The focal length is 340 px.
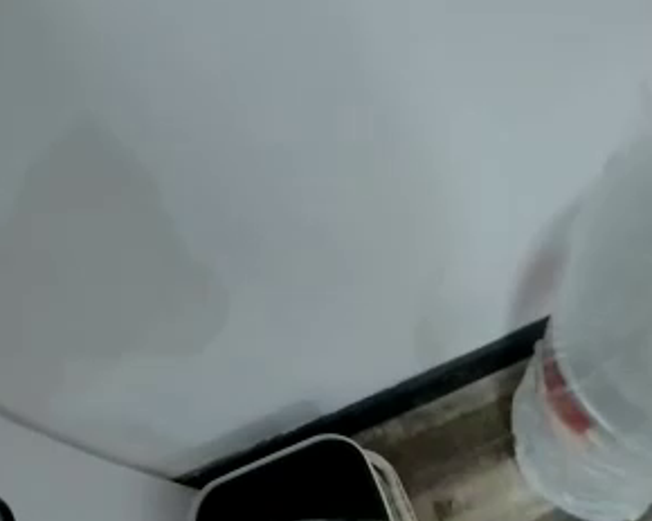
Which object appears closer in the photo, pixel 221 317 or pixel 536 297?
pixel 221 317

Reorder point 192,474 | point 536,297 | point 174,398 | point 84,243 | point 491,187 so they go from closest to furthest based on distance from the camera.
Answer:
point 84,243 < point 491,187 < point 174,398 < point 536,297 < point 192,474

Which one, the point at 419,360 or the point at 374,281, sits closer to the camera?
the point at 374,281

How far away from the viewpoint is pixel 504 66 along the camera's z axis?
0.23 meters

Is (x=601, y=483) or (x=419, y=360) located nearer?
(x=601, y=483)

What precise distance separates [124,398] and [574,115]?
0.54 metres

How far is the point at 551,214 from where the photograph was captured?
1.083 ft

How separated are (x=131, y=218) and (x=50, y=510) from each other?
348mm

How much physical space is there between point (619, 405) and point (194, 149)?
0.37 m

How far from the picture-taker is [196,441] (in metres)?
0.42

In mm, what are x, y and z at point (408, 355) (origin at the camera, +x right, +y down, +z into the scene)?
(111, 126, 431)

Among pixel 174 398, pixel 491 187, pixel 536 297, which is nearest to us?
pixel 491 187

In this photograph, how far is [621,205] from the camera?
23.3 centimetres

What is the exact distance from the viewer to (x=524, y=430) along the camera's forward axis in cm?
36.9

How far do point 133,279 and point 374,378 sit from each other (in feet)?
1.08

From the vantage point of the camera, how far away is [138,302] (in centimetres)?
27.0

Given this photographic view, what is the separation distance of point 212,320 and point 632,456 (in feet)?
1.32

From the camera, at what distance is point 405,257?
1.057 ft

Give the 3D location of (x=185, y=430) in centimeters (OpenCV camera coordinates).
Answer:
(-19.6, 22.1, 39.9)

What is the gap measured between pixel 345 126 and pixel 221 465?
0.53m

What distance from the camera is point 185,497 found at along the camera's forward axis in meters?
0.47

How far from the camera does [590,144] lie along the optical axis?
0.933 feet

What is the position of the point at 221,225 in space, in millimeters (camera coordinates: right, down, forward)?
(-78, -28, 255)
